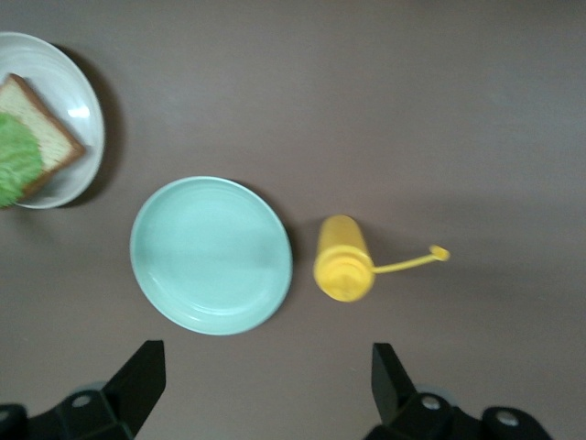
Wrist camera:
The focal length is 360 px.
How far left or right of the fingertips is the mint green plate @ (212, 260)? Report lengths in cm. 9.0 centimeters left
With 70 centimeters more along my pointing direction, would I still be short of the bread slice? No
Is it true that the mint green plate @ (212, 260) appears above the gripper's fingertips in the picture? Yes
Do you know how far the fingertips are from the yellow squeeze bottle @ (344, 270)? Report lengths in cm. ~12.6 centimeters
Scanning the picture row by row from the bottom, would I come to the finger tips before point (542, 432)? No
